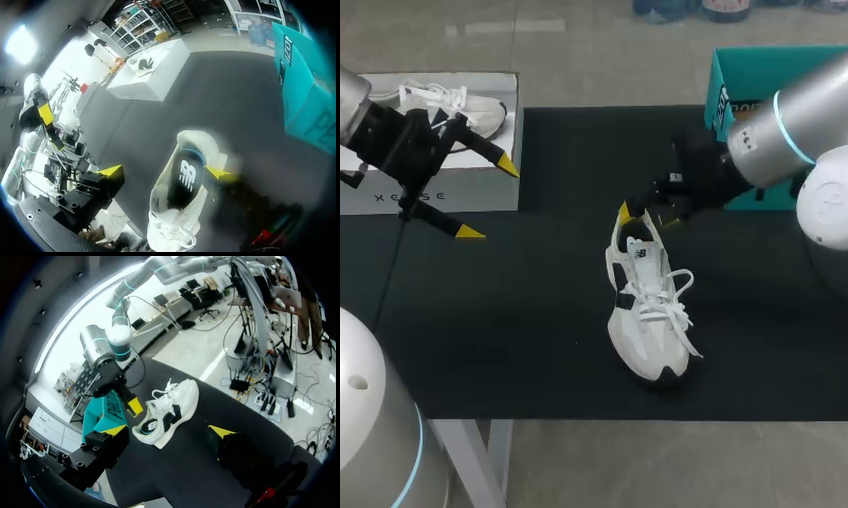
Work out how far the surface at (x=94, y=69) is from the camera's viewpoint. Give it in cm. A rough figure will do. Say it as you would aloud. Three hundred twenty-eight centimetres.
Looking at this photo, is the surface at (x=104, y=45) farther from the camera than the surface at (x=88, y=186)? Yep.
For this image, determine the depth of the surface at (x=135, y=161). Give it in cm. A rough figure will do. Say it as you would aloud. Thirty-three centimetres.
